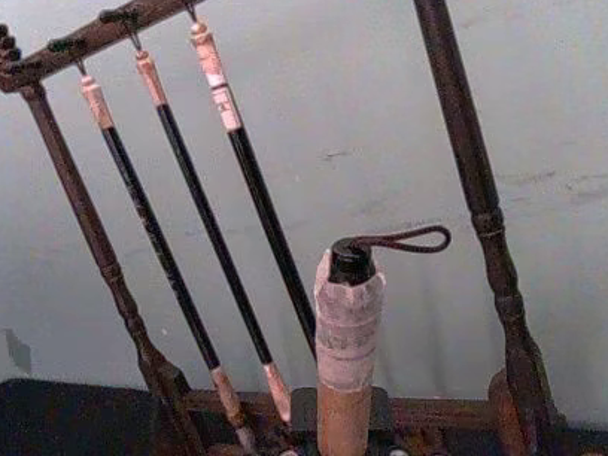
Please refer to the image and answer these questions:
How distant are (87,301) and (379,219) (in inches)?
15.78

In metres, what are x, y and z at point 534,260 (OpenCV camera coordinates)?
(0.143, 0.020, 0.363)

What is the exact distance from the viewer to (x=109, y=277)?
380mm

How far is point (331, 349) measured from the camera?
4.72 inches

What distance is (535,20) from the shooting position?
0.301 meters

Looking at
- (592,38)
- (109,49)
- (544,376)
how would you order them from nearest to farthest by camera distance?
(544,376) < (592,38) < (109,49)

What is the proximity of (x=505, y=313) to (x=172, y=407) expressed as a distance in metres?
0.247

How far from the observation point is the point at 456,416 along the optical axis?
0.295m

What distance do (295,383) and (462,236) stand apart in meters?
0.233

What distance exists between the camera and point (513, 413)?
27.1 centimetres

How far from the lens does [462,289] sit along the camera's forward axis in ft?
1.313

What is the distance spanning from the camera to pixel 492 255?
9.70 inches

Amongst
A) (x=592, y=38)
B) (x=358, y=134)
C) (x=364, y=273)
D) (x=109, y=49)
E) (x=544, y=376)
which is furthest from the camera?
(x=109, y=49)

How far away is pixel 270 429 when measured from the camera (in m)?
0.371

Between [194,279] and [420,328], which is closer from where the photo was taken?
[420,328]

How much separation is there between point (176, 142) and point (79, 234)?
363 millimetres

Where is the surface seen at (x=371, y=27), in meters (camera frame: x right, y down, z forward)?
(0.041, -0.120, 0.349)

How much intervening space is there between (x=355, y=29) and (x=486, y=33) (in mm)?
80

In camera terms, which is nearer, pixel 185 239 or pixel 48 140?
pixel 48 140

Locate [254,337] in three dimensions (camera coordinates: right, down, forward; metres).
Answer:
(-0.028, 0.061, 0.327)

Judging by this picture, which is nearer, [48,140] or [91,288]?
[48,140]

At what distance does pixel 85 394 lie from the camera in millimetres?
718

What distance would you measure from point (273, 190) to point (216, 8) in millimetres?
136
